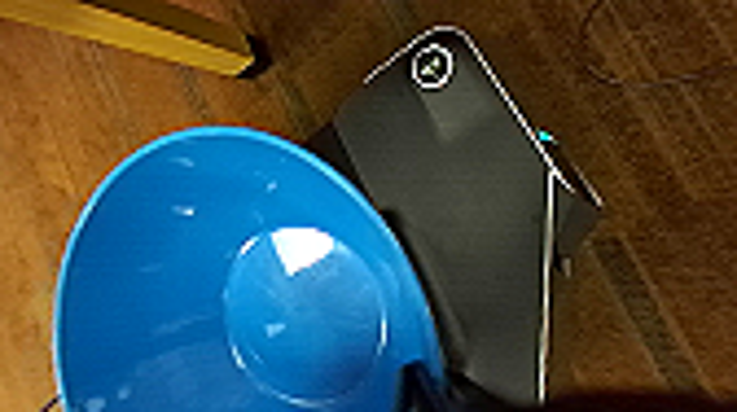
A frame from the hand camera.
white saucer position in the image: not in the image
